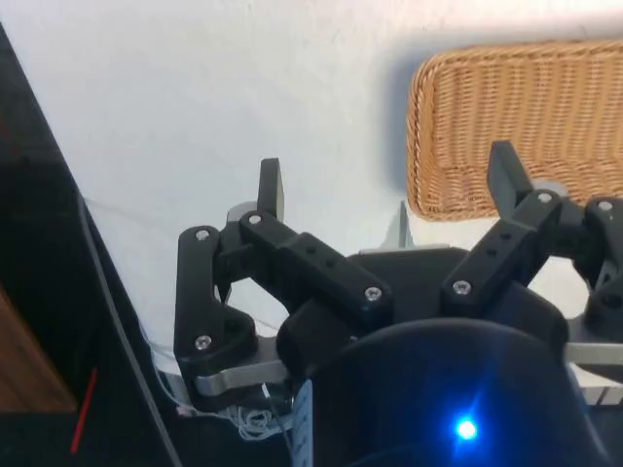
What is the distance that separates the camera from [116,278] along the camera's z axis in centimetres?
83.8

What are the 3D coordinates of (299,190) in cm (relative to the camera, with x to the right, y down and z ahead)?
(-1.7, -6.3, 69.5)

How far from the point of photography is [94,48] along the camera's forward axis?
0.570 meters

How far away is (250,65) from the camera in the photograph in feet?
1.902

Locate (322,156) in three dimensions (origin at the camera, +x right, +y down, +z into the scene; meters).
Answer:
(0.010, -0.098, 0.658)

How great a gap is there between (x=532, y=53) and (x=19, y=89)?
1.299 m

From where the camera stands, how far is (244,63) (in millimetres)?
578

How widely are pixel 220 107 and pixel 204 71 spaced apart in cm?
4.2

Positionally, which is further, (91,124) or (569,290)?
(569,290)

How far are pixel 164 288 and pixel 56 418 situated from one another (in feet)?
2.121

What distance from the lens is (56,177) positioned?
159.1 centimetres

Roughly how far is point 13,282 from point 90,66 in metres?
1.019

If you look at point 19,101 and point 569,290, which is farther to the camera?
point 19,101

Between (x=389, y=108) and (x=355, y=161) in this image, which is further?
(x=355, y=161)

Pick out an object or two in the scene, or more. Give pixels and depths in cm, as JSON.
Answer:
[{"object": "wicker basket", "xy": [525, 126], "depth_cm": 61.1}]

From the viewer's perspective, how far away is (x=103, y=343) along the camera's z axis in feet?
4.447

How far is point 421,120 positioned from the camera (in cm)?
55.0

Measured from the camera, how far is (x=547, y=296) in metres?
0.827
